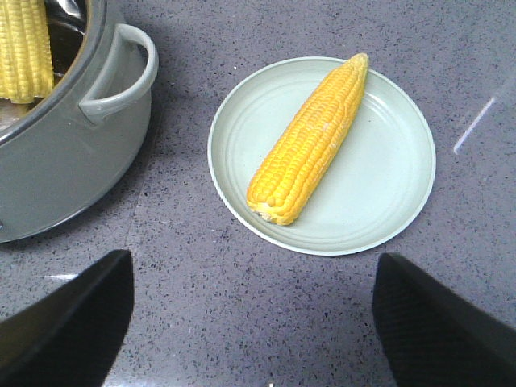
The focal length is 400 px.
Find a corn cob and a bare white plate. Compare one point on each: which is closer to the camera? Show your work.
Corn cob: pixel (282, 185), depth ≈ 30.8 cm
Bare white plate: pixel (373, 189), depth ≈ 35.1 cm
Depths: 30.8 < 35.1
Closer: corn cob
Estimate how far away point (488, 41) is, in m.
0.436
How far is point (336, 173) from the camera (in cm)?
36.0
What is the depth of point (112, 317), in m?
0.096
